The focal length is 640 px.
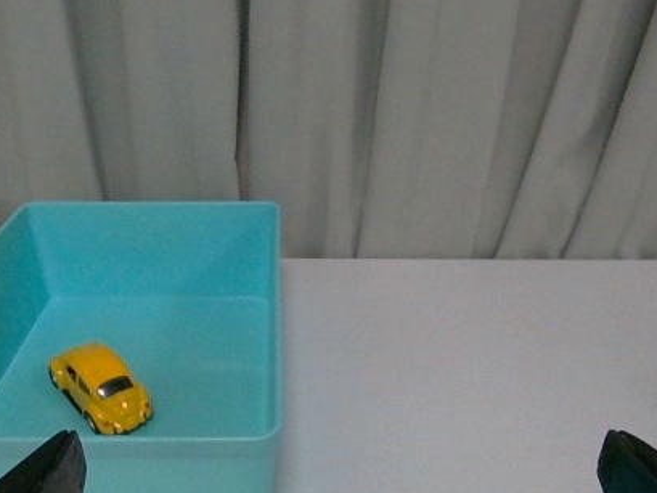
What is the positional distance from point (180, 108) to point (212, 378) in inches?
9.93

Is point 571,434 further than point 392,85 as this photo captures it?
No

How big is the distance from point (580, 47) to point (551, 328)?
0.835ft

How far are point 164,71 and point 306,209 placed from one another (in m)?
0.188

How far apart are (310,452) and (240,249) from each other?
8.41 inches

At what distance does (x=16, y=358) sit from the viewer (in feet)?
1.671

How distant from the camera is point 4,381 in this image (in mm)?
482

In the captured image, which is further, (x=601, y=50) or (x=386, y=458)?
(x=601, y=50)

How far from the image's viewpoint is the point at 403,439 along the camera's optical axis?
0.464 meters

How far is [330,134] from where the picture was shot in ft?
2.023

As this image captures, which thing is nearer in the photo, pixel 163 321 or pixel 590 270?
pixel 163 321

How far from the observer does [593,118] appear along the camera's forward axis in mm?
640

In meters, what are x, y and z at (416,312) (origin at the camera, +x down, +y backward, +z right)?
(0.065, -0.632, 0.085)

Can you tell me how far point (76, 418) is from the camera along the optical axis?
451 millimetres

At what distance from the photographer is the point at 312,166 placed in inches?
24.88

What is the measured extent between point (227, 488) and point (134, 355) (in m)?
0.233

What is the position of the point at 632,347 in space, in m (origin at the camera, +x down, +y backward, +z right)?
(0.092, -0.593, 0.272)

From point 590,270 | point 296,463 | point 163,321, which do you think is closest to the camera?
point 296,463

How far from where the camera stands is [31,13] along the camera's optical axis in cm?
54.3

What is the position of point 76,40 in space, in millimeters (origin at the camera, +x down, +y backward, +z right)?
(-182, -567, -224)

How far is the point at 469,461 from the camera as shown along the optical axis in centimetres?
45.0

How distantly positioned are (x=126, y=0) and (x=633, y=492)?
560 mm

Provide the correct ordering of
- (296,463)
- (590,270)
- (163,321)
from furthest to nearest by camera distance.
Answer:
(590,270) > (163,321) > (296,463)
